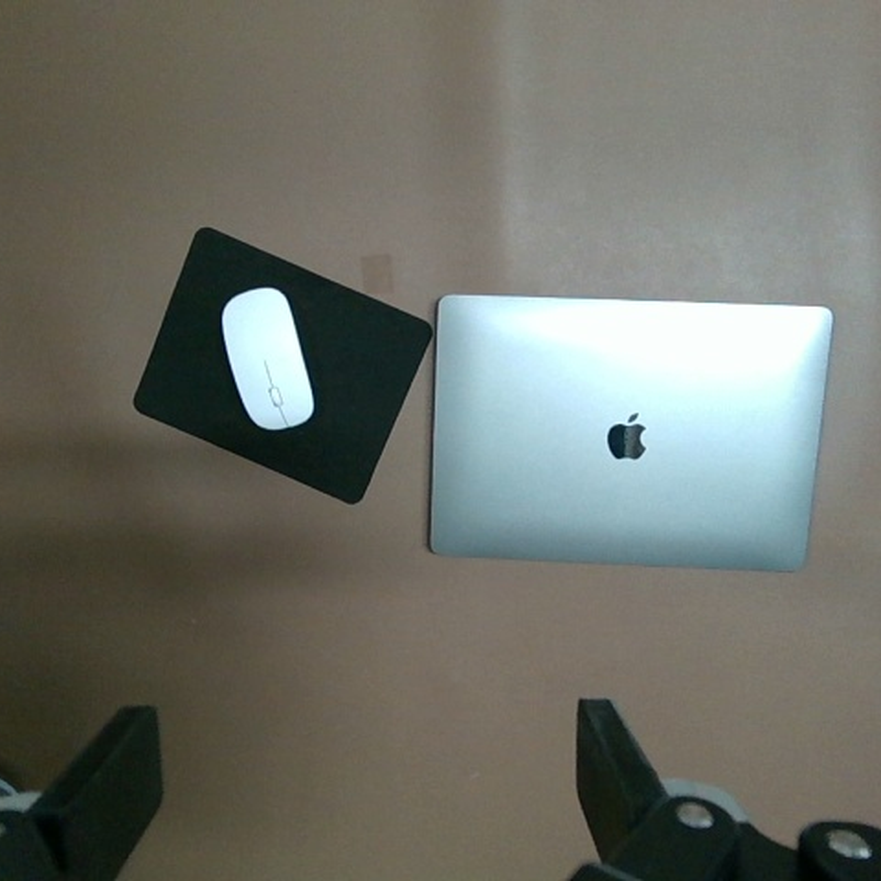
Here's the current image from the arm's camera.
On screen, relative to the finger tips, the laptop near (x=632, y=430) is higher.
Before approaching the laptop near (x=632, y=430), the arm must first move 7.1 in right and 1.6 in up.
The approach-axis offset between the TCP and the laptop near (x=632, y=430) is 15.8 in.
